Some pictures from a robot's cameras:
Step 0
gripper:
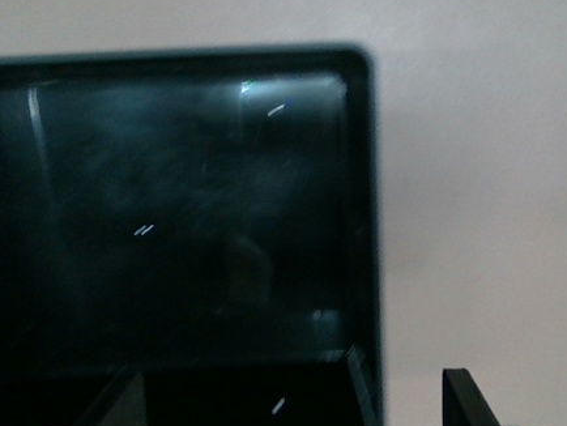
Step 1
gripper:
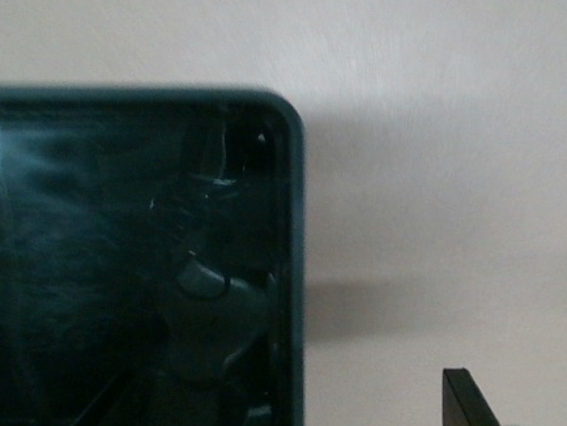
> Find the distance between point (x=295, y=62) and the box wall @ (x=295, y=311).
roughly 11.9cm
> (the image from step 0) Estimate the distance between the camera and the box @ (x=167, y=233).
roughly 38.4cm
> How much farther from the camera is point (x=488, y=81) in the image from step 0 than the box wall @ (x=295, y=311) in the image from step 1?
10.1cm
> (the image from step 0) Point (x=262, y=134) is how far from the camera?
roughly 36.4cm
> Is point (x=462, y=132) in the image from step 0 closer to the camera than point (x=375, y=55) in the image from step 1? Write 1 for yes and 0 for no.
0
